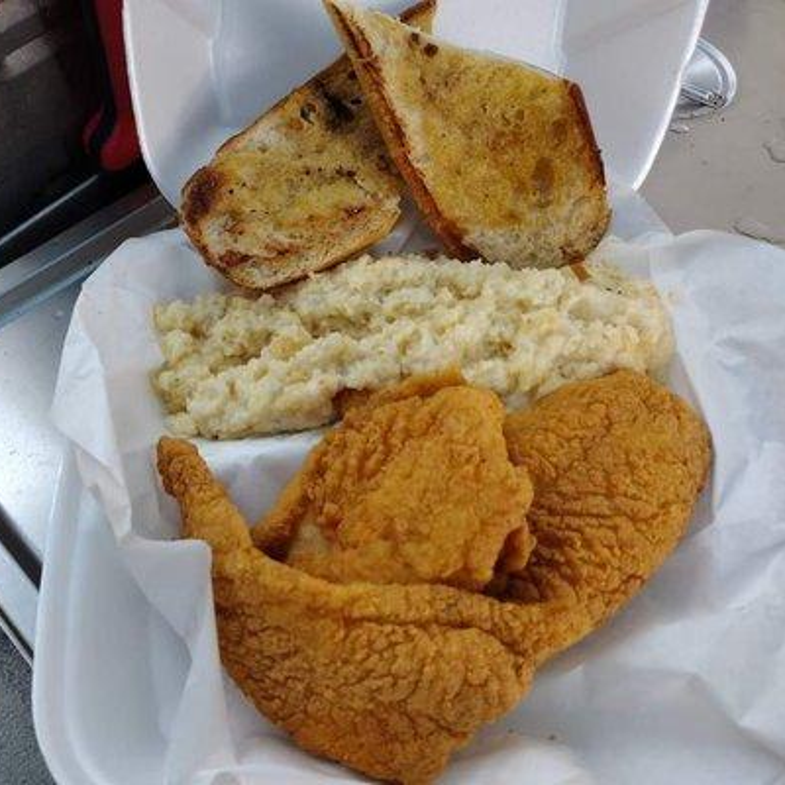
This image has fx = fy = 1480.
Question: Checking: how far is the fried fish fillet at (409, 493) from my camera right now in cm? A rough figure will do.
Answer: 45

